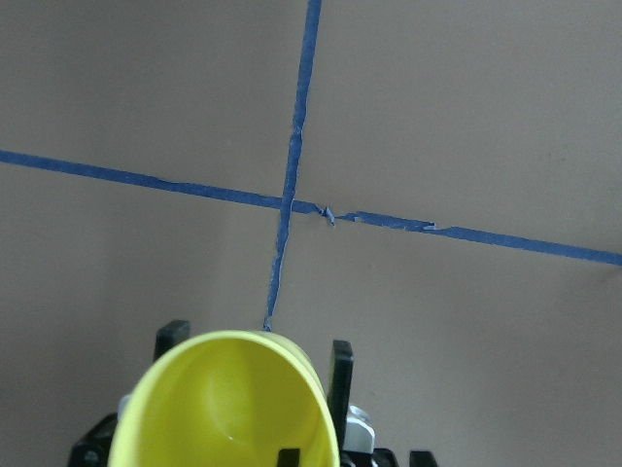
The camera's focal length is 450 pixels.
The estimated depth of the cup at [227, 409] from the camera is 20.3 centimetres.
The estimated depth of pixel [568, 134] from the camera is 35.5 centimetres.
The estimated depth of pixel [286, 324] from the camera is 40.4 centimetres.
The estimated depth of pixel [480, 297] from the camera is 39.2 centimetres.
The estimated depth of pixel [229, 451] from the camera is 20.0 centimetres.
The estimated depth of pixel [528, 292] from the camera is 39.0 centimetres.
Seen from the camera, pixel [491, 261] lies at a depth of 38.3 centimetres.
In the real scene, pixel [528, 292] and the cup at [227, 409] are separated by 29.4 centimetres, point to point.
